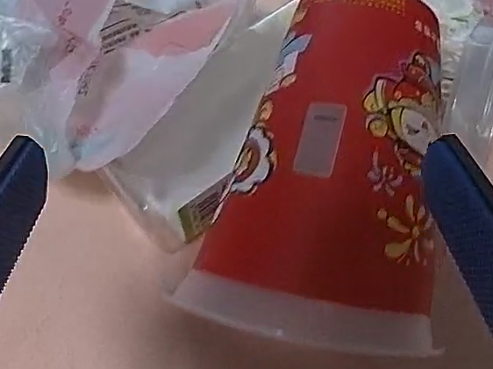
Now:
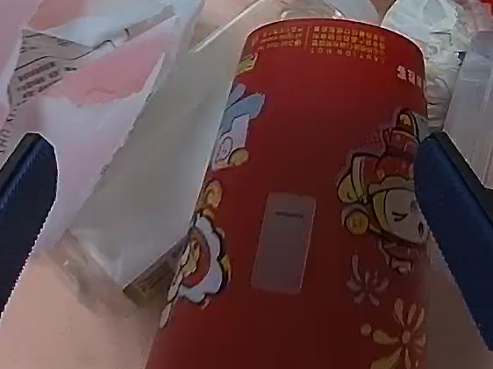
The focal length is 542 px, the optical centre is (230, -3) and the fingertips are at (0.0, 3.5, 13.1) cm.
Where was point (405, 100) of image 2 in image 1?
[420, 46]
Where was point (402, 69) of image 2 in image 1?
[419, 23]
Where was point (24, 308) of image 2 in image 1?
[75, 240]
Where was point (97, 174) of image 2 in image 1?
[166, 108]
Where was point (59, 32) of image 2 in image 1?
[142, 1]
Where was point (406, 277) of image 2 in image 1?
[416, 180]
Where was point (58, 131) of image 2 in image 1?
[135, 76]
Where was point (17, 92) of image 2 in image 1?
[102, 47]
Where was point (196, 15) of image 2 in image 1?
out of view
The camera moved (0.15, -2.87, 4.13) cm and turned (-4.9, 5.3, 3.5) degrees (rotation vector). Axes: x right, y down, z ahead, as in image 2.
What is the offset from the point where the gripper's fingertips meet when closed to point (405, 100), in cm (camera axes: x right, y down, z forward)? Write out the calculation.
Match in image 1: (420, 46)
Lens distortion: large, but it mostly cancels out here
Without the rotation = (420, 46) rotated by (4.9, -5.3, -3.5) degrees = (366, -11)
Disparity in y = -11 - 100 = -111 px
Pixels from centre = -11 - (-3) = -8 px
Depth = (focal length × move down - pixels from centre × move ahead) / disparity = (542 × (-2.87) - (-8) × 4.13) / (-111) = (-1555.54 - (-33.04)) / (-111) = -1522.5 / (-111) = 13.7 cm
Right of the camera ≈ 4.7 cm
Down from the camera ≈ 2.7 cm
From the fingertips = (right, down, depth) - fingertips = (4.7, 2.7, 13.7) - (0.0, 3.5, 13.1) = (4.7, -0.8, 0.6) cm
Between the fingers? maybe
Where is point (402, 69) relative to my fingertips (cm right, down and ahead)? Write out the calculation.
Match in image 1: (419, 23)
Lens distortion: small
Without the rotation = (419, 23) rotated by (4.9, -5.3, -3.5) degrees = (364, -33)
Disparity in y = -33 - 69 = -102 px
Pixels from centre = -33 - (-3) = -30 px
Depth = (focal length × move down - pixels from centre × move ahead) / disparity = (542 × (-2.87) - (-30) × 4.13) / (-102) = (-1555.54 - (-123.9)) / (-102) = -1431.64 / (-102) = 14.0 cm
Right of the camera ≈ 4.7 cm
Down from the camera ≈ 2.0 cm
From the fingertips = (right, down, depth) - fingertips = (4.7, 2.0, 14.0) - (0.0, 3.5, 13.1) = (4.7, -1.5, 0.9) cm
Between the fingers? maybe
